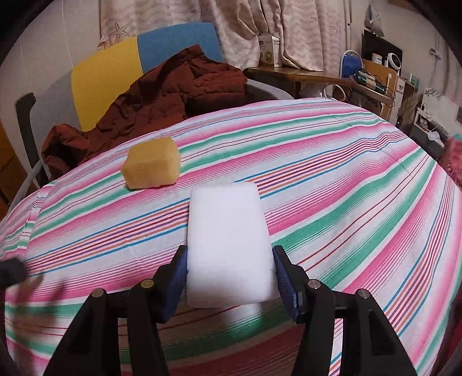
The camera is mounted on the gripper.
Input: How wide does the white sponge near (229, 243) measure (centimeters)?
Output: 5.6 cm
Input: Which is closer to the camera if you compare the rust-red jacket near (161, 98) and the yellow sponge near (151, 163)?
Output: the yellow sponge
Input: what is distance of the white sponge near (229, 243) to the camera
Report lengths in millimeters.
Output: 115 mm
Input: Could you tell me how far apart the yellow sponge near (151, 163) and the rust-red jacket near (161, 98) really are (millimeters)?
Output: 627 mm
